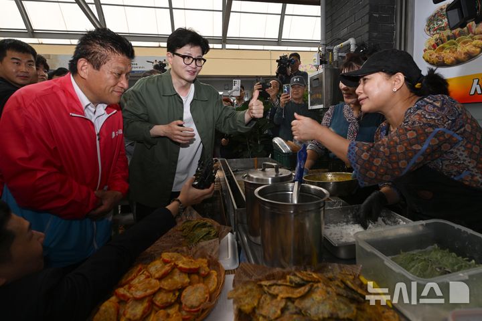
The large stainless pot near (291,225) is approximately 244 millimetres in width.
The straight-line distance between the pot lid near (268,174) and the large stainless pot near (291,225) is 347 millimetres.
The longest side of the pot lid is approximately 189 millimetres.
